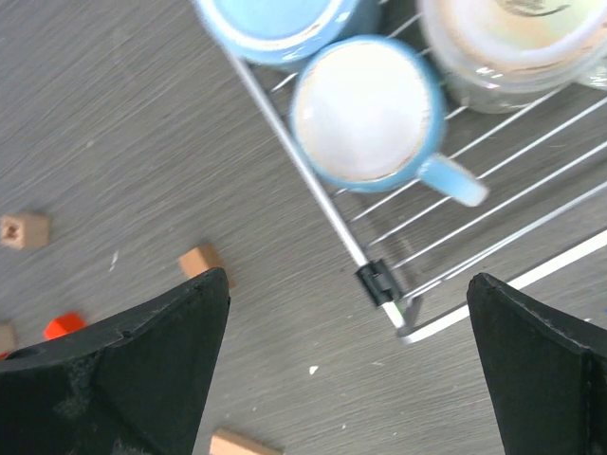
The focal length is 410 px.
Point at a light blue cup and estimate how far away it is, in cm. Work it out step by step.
Position in the image: (367, 109)
Endpoints: (312, 167), (444, 106)
Size in the image = sqrt((444 - 312)^2 + (167 - 106)^2) = 145 px
Real size: about 7.6 cm
Depth = focal length * real size / size in the image = 410 * 7.6 / 145 = 21.5 cm
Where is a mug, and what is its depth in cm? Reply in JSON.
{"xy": [515, 47], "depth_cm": 16.4}
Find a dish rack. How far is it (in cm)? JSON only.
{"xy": [397, 294], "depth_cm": 27.4}
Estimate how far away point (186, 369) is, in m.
0.112
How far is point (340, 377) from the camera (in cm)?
38.8
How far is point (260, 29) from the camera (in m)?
0.222
